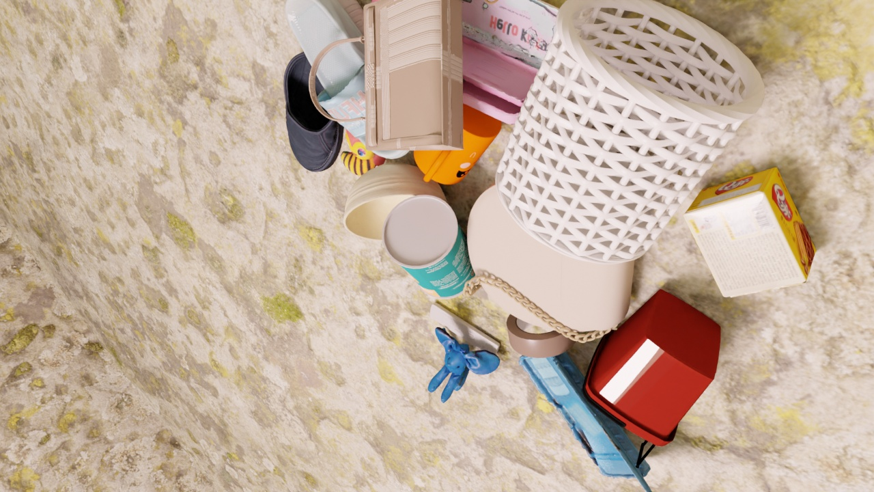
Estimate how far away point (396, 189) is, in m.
0.853
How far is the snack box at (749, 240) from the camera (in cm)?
64.1
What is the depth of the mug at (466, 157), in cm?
78.3
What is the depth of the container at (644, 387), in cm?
76.9
